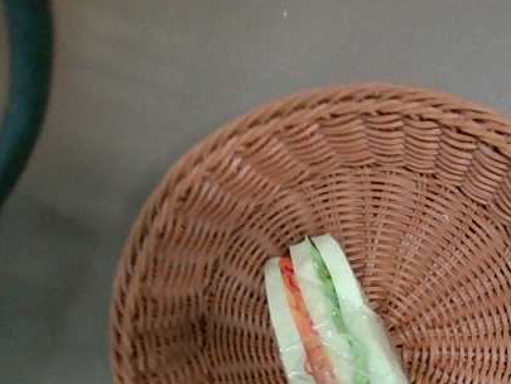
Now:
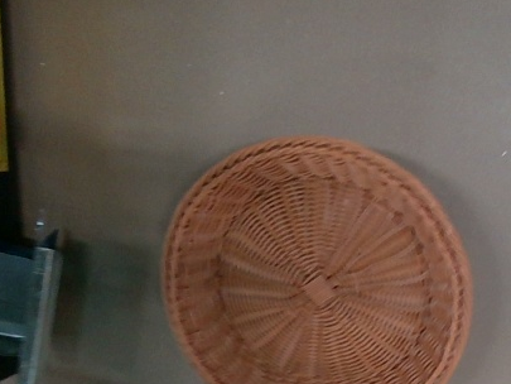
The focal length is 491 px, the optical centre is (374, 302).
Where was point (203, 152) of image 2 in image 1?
[232, 97]
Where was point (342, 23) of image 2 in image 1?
out of view
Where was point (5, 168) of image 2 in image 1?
out of view
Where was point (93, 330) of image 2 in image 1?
out of view
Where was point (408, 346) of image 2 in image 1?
out of view
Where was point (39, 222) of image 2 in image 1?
out of view
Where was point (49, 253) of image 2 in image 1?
out of view
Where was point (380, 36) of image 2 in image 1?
out of view
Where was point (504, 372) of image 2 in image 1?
out of view
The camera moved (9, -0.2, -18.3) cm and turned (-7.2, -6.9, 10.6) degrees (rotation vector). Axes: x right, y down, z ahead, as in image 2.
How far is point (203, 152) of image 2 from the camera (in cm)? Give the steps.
Same point in image 1: (232, 97)
Lens distortion: small
Corrected for the turn = (232, 97) rotated by (7.2, 6.9, -10.6) degrees = (246, 54)
Shift in y = 54 - 152 = -98 px
Pixels from centre = 54 - 302 = -248 px
Depth = (focal length × move down - pixels from centre × move ahead) / shift = (491 × (-0.2) - (-248) × (-18.3)) / (-98) = (-98.2 - 4538.4) / (-98) = -4636.6 / (-98) = 47.3 cm
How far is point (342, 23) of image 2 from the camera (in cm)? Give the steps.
Same point in image 1: out of view, so can't triangulate
Depth by eye ≈ 42.4 cm
